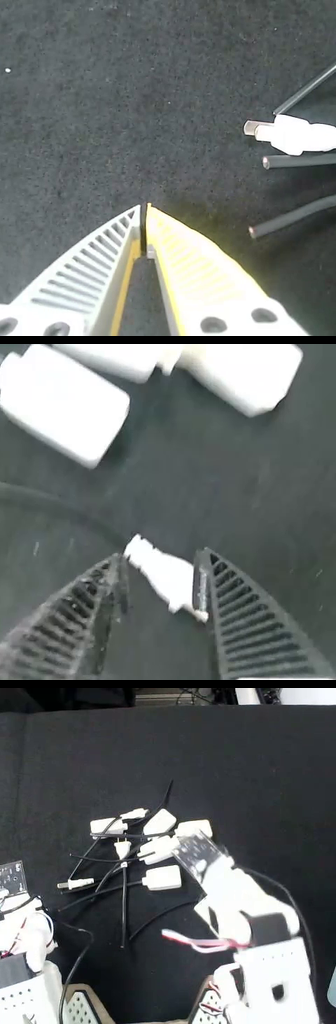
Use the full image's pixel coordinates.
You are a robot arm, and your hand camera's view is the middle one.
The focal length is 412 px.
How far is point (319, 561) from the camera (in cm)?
22.2
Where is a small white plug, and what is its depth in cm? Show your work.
Location: (164, 575)
Edges: (155, 591), (188, 563)
Apparent size = √((188 - 155)² + (591 - 563)²) = 43 px
Actual size ≈ 2.1 cm
Depth = focal length × actual size / apparent size = 412 × 2.1 / 43 = 20.1 cm
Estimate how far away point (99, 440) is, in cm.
17.6
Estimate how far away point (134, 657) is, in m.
0.196
